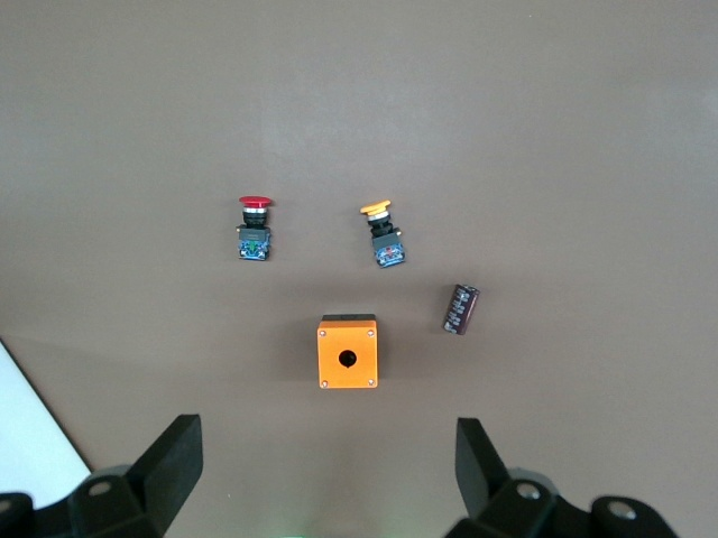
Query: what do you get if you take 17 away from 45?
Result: you get 28.
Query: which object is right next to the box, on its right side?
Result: a dark cylinder with white markings
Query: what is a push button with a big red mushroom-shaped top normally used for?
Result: it's normally used to stop a machine quickly in an emergency.
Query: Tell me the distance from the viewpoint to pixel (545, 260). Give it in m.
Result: 0.57
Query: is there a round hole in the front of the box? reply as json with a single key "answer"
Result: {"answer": "yes"}
